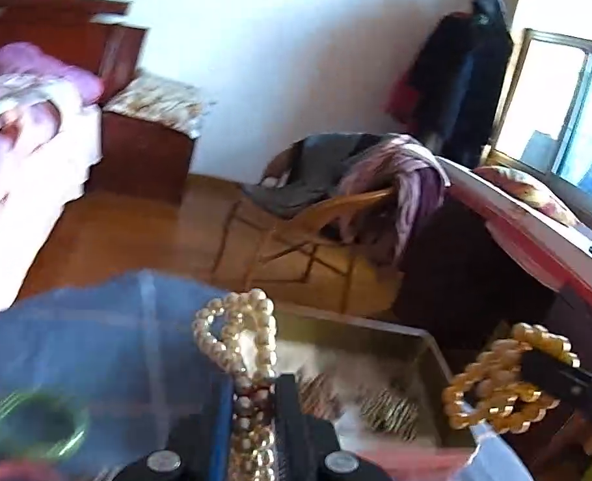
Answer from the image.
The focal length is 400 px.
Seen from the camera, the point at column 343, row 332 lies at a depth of 36.7 cm.
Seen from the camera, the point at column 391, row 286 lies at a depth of 209.3 cm.
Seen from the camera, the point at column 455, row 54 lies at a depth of 193.6 cm.
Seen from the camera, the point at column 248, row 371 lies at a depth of 11.1 cm.
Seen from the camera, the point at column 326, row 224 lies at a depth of 130.3 cm.
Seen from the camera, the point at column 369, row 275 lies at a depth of 210.1 cm.
